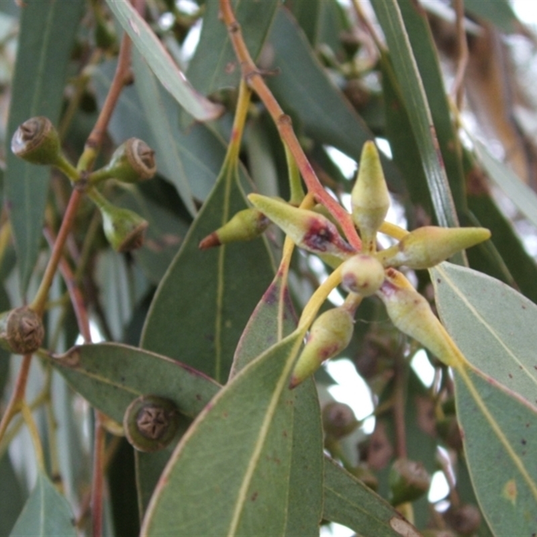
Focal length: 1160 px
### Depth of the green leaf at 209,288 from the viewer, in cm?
17.6 centimeters

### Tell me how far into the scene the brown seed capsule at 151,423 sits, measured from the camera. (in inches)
6.2 inches

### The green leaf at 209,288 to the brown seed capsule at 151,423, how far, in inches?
1.0 inches

